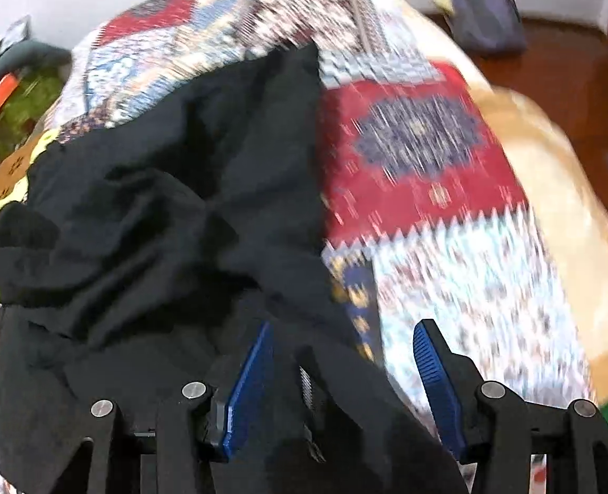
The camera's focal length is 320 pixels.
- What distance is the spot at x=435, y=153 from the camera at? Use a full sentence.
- The distance between the camera and the spot at x=435, y=153 comes out to 231 mm.
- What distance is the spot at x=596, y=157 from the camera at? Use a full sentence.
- The distance between the camera and the spot at x=596, y=157 comes out to 715 mm.
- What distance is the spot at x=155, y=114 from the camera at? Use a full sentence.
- The distance between the camera and the spot at x=155, y=114 comes out to 243 mm.
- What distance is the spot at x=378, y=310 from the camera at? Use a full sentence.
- The distance between the camera and the spot at x=378, y=310 comes out to 178 mm.
